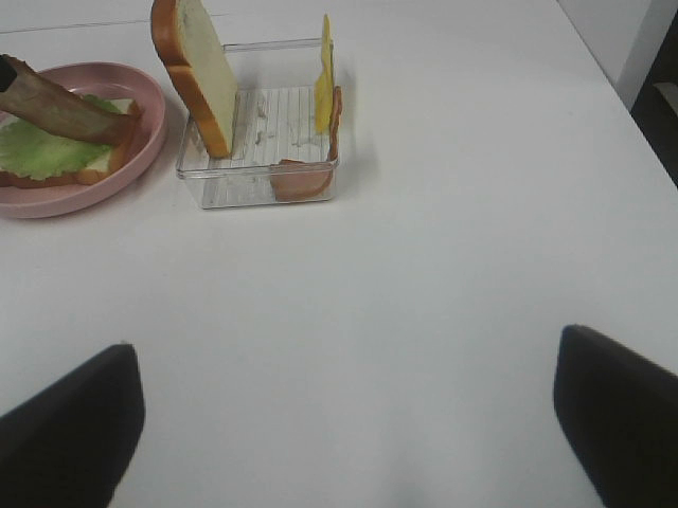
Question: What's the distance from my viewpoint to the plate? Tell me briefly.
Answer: Estimated at 52.4 centimetres.

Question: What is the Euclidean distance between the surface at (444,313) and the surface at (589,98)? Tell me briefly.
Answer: approx 29.3 centimetres

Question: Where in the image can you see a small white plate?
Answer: I'd need a view that shows the small white plate, and this one doesn't.

